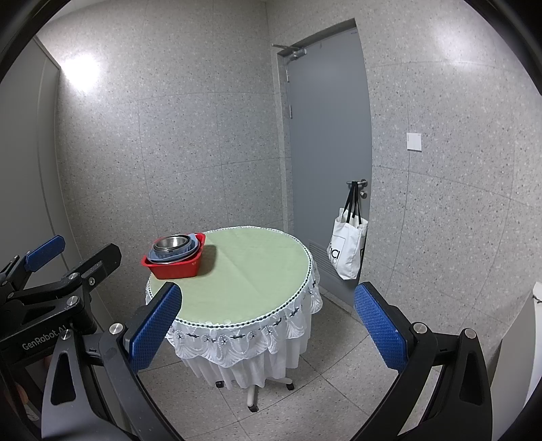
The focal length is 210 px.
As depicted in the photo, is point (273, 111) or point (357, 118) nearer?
point (357, 118)

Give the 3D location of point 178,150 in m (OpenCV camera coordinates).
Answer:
(-0.487, -0.398, 1.005)

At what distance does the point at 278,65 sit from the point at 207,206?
3.315 ft

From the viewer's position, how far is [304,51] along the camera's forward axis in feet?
2.88

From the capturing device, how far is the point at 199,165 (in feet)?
3.59

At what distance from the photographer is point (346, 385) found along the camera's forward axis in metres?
0.69

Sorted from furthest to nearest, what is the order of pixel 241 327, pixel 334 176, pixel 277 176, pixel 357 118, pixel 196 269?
pixel 277 176 → pixel 334 176 → pixel 357 118 → pixel 196 269 → pixel 241 327

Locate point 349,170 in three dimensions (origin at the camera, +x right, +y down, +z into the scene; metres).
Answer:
(0.392, -0.262, 0.936)

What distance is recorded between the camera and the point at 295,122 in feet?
3.91

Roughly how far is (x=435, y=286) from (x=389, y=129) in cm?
63.4

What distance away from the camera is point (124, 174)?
885mm

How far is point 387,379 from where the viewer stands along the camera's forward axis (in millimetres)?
656

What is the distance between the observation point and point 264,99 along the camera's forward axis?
1.16 meters

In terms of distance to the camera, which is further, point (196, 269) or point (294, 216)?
point (294, 216)

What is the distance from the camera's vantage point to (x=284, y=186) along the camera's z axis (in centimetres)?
143.9

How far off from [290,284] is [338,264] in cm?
63.6

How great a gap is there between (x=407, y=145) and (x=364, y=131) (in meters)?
0.24

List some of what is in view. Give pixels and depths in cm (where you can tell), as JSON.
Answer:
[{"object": "white tote bag", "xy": [347, 253], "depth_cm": 95.2}, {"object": "blue-grey bowl", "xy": [190, 253], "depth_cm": 50.8}, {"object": "stainless steel bowl", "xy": [171, 243]}, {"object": "closed grey door", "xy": [328, 146], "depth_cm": 101.8}, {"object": "round table", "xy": [257, 275], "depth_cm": 50.0}, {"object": "red plastic tub", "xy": [176, 265], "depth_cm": 47.9}]
